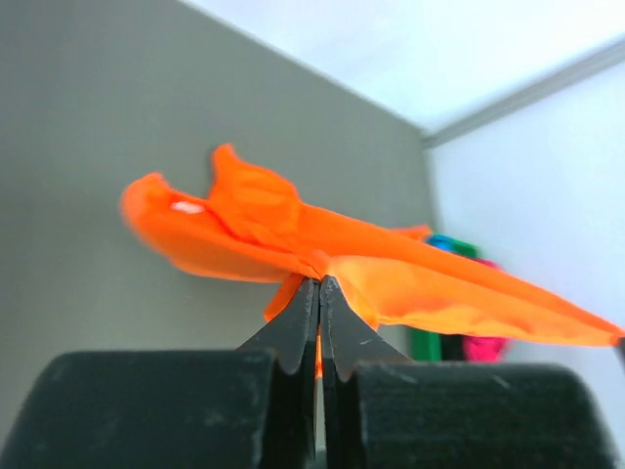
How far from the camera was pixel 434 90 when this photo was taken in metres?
0.90

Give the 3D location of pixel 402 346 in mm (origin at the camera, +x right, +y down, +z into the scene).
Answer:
(171, 223, 765)

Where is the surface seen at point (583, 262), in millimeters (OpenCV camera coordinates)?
(544, 56, 772)

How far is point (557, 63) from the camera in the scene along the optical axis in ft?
2.73

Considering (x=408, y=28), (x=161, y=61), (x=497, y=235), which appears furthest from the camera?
(x=497, y=235)

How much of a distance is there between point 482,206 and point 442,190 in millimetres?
127

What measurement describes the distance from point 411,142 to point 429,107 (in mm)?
94

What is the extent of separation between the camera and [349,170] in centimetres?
79.8

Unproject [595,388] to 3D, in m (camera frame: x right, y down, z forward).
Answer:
(0.519, 0.286, 0.705)

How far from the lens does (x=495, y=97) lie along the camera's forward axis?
3.059ft

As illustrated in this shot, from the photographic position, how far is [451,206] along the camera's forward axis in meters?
1.01

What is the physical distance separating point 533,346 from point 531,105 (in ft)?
1.81

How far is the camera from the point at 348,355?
0.07 meters

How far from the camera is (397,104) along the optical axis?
94.1cm

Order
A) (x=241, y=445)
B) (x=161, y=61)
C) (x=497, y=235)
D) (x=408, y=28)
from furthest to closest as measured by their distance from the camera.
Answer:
(x=497, y=235)
(x=408, y=28)
(x=161, y=61)
(x=241, y=445)

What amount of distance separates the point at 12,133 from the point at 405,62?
694 millimetres

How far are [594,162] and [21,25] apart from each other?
38.81 inches

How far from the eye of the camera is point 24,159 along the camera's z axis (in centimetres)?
42.2

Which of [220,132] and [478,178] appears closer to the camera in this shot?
[220,132]

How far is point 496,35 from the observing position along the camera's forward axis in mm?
743

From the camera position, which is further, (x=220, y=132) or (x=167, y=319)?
(x=220, y=132)

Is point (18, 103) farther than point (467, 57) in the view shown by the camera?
No

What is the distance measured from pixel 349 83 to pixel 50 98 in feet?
1.92
